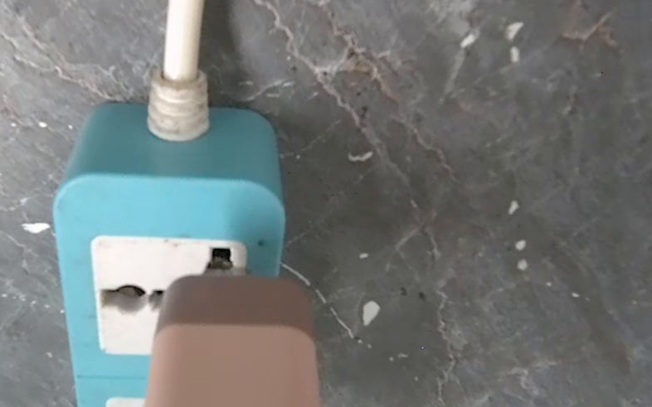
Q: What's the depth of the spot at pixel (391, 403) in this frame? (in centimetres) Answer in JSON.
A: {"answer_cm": 20.3}
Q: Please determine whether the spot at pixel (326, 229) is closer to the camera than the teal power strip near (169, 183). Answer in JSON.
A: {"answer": false}
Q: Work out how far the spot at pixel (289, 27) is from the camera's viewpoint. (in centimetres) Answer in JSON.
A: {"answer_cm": 12.6}
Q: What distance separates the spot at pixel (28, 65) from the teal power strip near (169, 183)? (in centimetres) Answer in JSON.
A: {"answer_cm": 4.8}
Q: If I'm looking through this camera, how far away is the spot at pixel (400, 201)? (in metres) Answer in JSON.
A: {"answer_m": 0.156}
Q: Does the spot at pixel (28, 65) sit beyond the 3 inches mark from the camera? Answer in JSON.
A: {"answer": true}
